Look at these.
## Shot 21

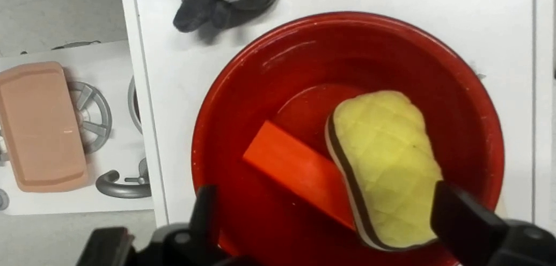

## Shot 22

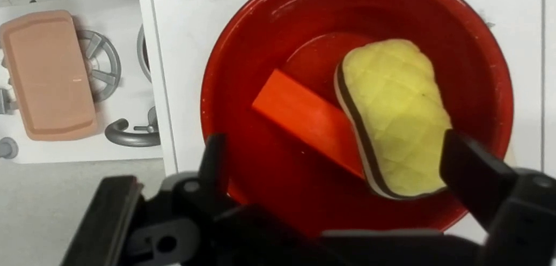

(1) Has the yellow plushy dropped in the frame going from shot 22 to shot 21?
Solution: Yes.
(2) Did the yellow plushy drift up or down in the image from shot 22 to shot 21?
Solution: Down.
